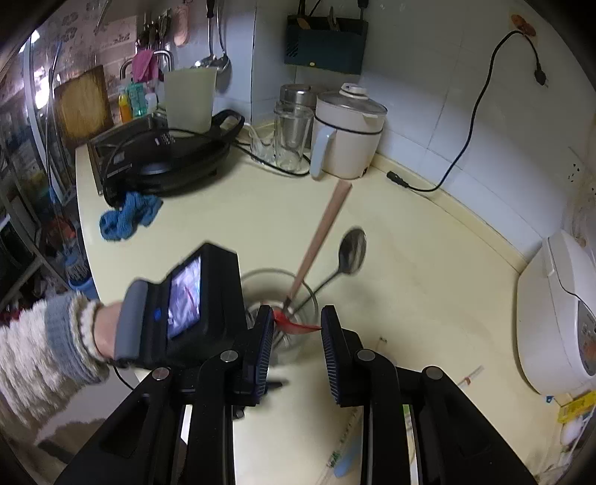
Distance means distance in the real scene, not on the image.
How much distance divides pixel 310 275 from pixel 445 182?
0.442 meters

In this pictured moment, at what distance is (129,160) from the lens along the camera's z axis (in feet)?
1.201

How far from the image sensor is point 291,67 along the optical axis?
0.519 m

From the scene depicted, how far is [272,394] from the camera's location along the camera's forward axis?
23.4cm

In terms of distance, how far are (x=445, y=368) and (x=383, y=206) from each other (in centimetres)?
36.2

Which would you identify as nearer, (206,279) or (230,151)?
(206,279)

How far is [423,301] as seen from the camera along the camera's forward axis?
33.5cm

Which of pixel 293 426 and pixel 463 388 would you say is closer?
pixel 293 426

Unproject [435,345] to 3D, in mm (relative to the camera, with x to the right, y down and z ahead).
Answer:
(215, 139, 286)

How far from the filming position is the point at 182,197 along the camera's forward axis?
440 millimetres

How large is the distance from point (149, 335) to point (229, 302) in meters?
0.084

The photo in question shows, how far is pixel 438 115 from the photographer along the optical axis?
0.390 meters

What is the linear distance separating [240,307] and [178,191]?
41.3 centimetres

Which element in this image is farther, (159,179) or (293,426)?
(159,179)

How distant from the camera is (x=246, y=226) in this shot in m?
0.402

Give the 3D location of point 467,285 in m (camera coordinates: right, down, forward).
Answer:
(0.345, 0.061, 0.364)

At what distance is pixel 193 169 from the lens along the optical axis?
404mm

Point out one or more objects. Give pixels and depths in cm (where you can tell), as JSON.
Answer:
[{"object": "fork handle", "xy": [324, 231], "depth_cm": 17.9}, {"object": "loose power cord", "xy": [398, 179]}, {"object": "cream counter", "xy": [410, 280], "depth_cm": 36.2}, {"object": "white kettle", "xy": [346, 134], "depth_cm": 43.4}, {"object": "black appliance", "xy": [168, 157], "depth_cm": 38.0}, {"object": "blue cloth", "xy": [127, 216], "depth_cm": 34.4}]
